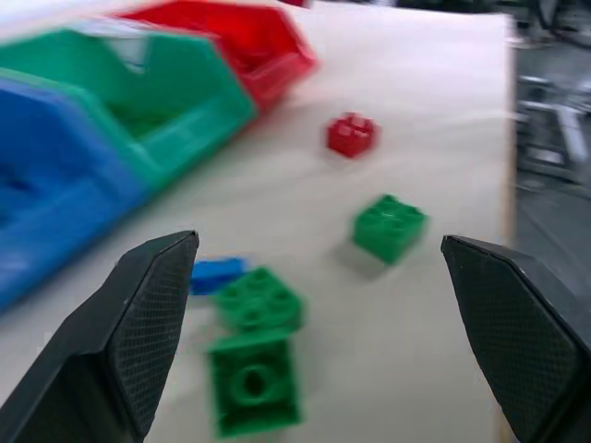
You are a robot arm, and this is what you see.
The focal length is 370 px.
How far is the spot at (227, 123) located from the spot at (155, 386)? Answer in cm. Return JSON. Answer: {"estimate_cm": 23.0}
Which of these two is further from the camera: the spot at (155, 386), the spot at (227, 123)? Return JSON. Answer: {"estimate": "spot at (227, 123)"}
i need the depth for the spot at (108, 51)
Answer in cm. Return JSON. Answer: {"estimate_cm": 29.9}
